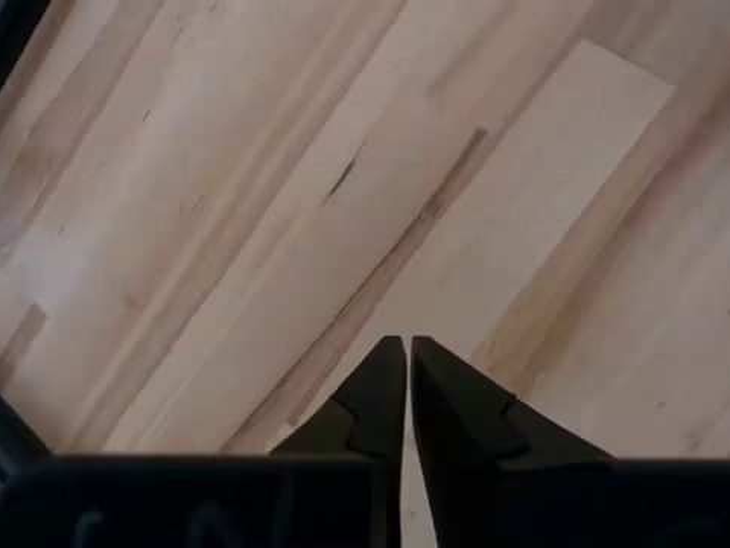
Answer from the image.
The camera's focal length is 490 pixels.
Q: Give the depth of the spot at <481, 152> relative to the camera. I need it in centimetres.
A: It's 20.9 cm away.
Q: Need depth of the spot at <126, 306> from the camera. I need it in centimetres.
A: The spot at <126, 306> sits about 25.5 cm away.
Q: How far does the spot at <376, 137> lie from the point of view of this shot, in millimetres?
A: It's about 222 mm away.
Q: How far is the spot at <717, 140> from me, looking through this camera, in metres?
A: The spot at <717, 140> sits about 0.186 m away.
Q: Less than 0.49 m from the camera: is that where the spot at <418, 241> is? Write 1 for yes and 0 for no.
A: 1
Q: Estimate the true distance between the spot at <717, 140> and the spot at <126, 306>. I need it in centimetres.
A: Estimated: 27.5 cm.
